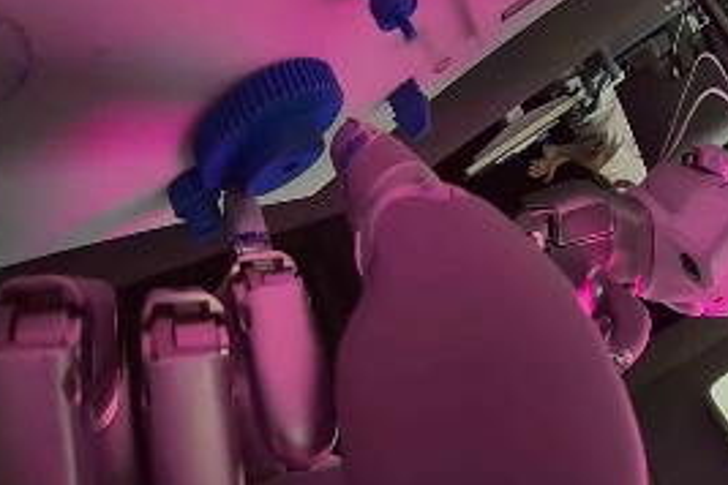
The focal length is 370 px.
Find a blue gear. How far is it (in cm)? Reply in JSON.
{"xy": [271, 123], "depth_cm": 12.6}
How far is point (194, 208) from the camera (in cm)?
14.7
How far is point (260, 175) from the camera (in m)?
0.135
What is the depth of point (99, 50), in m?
0.068
